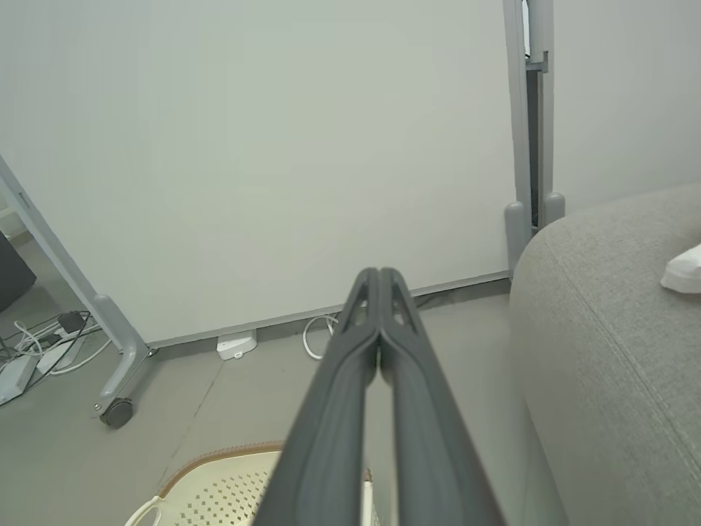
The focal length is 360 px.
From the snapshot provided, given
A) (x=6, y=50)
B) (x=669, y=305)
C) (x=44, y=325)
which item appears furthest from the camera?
(x=44, y=325)

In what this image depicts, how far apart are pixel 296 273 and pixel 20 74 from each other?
61.0 centimetres

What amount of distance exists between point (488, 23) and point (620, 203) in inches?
14.20

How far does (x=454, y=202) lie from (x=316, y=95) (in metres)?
0.328

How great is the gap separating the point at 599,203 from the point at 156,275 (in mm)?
978

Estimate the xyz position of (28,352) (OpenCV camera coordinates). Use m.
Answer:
(-1.070, 0.298, 1.235)

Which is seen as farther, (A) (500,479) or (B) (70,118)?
(B) (70,118)

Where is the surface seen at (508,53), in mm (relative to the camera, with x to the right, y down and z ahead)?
(262, -349, 563)

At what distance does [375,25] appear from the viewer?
560 mm

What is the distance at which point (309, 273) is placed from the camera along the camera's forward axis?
818 millimetres

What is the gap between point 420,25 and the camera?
555 millimetres

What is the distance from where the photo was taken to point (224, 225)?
2.519ft

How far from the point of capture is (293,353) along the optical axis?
883 mm

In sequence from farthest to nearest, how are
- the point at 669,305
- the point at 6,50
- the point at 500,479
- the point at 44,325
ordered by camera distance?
1. the point at 44,325
2. the point at 6,50
3. the point at 500,479
4. the point at 669,305

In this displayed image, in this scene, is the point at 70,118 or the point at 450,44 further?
the point at 70,118

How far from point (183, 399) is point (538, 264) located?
32.35 inches

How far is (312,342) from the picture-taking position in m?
0.898

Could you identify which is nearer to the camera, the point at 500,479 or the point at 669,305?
the point at 669,305

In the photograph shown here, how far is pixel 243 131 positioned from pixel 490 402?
664 mm

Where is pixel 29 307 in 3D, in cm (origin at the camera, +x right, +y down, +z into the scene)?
(-147.8, 20.7, 171.4)

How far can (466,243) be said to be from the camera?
2.470ft

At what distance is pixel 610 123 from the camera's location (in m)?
0.602

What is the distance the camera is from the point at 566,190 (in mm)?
678
